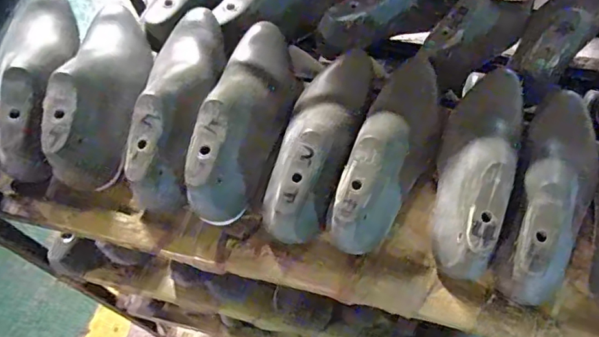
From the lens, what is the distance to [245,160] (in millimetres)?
451

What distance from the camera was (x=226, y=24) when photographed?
1.876ft

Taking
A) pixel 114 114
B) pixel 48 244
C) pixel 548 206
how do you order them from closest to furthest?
pixel 548 206 < pixel 114 114 < pixel 48 244

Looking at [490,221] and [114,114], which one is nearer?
[490,221]

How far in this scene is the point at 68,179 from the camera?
1.499 ft

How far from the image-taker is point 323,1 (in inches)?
23.17

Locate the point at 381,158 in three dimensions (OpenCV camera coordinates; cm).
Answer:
(7.2, -0.9, 40.0)

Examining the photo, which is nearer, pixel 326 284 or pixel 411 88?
pixel 326 284

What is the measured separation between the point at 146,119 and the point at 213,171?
0.260 feet

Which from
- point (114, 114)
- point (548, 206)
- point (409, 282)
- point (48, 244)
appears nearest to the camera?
point (548, 206)

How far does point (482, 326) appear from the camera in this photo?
1.320ft

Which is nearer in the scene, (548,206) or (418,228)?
(548,206)

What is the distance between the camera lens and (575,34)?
54.9 centimetres

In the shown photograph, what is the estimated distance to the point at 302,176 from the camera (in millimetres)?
406

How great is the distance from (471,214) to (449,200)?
4.6 cm

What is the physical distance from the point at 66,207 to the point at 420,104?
36.5cm

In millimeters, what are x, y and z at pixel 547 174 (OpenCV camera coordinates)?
(216, 6, 391)

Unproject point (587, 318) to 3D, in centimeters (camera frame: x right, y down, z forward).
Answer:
(25.7, 13.4, 39.9)

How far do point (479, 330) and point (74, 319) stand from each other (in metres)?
1.41

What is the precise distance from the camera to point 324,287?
42.3 centimetres

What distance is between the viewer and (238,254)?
17.36 inches

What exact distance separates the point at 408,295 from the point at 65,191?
1.080ft

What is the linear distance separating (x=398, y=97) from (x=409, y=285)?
203 millimetres
